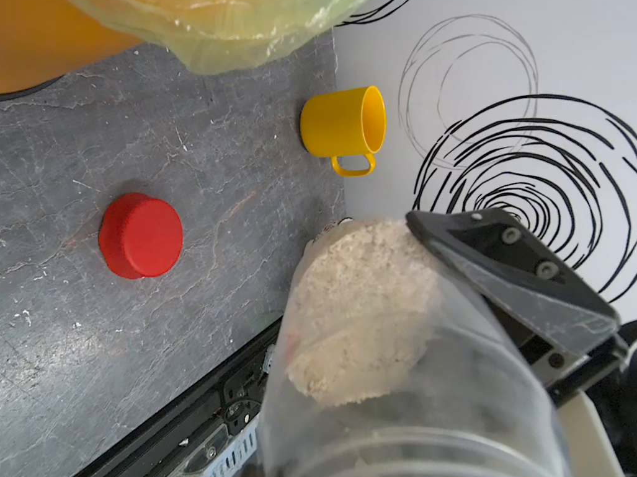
Input: Any idea how wide the red cap seen at (144, 227) is in inches? Digits only.
Output: 3
Input: What distance separates the red cap seen at (144, 227) from the camera in inches? Digits only.
Output: 14
Input: Quick check: how far is the red cap seen at (144, 227) from the yellow cup seen at (342, 121) in inches? Digits only.
Output: 12
